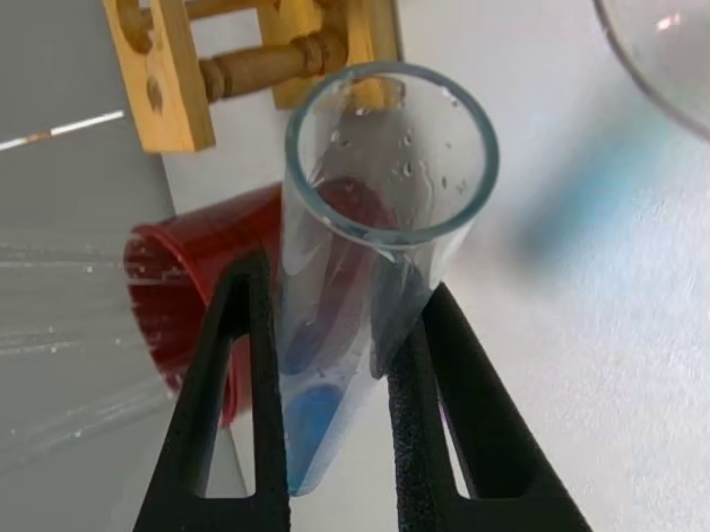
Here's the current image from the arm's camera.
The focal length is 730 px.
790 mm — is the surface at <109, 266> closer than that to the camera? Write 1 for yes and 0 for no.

1

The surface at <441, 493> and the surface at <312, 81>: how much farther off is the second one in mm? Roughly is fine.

approximately 192 mm

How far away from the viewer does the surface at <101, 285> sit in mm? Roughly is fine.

approximately 436 mm

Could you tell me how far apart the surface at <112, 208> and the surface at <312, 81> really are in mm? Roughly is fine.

approximately 208 mm

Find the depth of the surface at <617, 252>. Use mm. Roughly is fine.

approximately 224 mm

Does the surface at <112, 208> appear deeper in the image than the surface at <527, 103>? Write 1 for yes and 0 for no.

1

